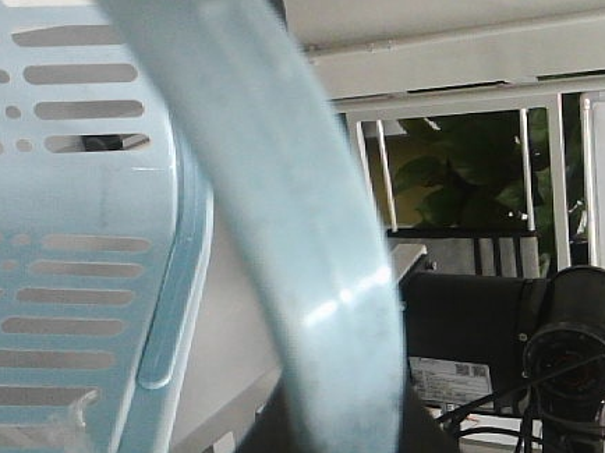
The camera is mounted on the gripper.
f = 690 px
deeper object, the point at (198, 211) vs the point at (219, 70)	point at (198, 211)
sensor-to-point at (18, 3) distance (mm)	281
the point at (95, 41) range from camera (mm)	299
